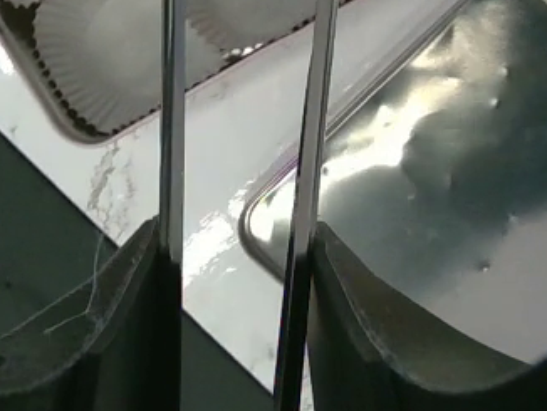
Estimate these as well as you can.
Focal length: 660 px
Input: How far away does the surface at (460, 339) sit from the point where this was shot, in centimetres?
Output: Approx. 8.6 centimetres.
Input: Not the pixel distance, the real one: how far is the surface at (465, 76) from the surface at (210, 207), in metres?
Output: Approx. 0.137 metres.
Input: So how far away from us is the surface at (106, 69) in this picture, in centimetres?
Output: Approx. 29.9 centimetres.
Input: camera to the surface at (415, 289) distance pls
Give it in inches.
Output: Approx. 13.4 inches.
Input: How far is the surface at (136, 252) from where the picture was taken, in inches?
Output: Approx. 4.8 inches.
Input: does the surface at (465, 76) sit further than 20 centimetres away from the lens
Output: Yes.
